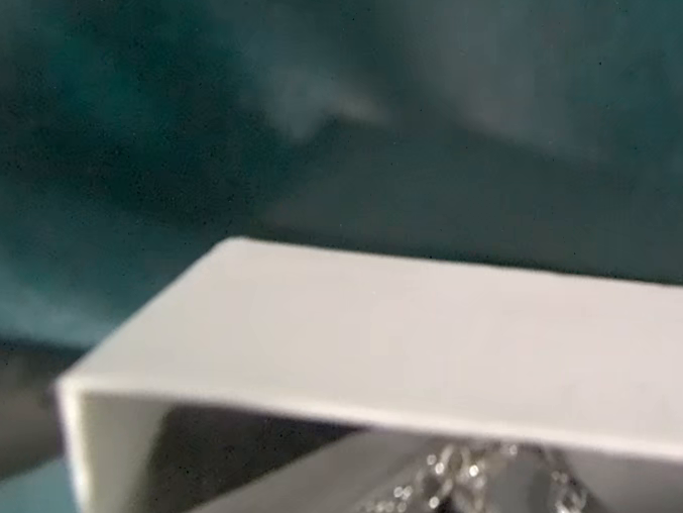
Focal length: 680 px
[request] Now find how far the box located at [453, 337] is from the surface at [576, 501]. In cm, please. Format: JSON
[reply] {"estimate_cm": 2.5}
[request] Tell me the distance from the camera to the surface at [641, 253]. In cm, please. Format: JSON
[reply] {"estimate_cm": 8.2}
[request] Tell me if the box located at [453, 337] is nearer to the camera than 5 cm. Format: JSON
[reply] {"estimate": false}
